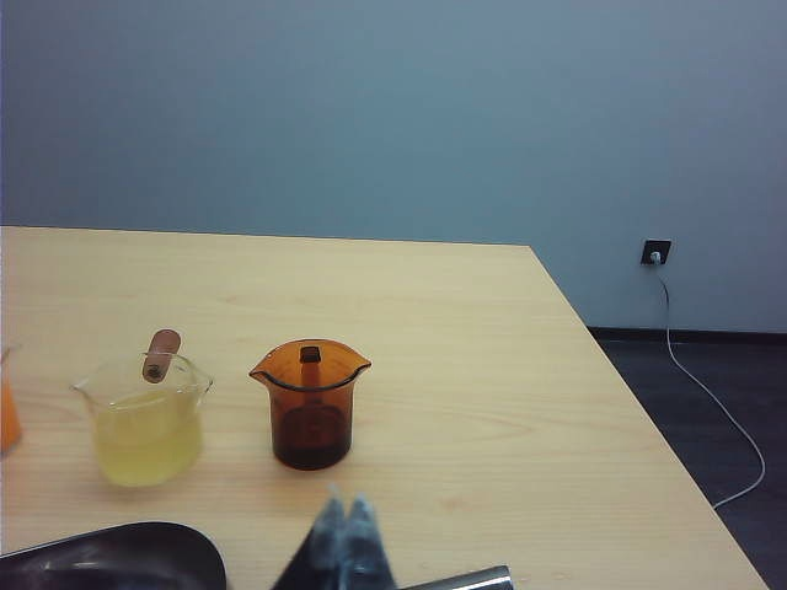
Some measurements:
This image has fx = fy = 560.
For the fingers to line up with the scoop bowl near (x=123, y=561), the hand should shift 105 mm to the left.
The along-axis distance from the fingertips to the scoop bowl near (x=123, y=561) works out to 73 mm.
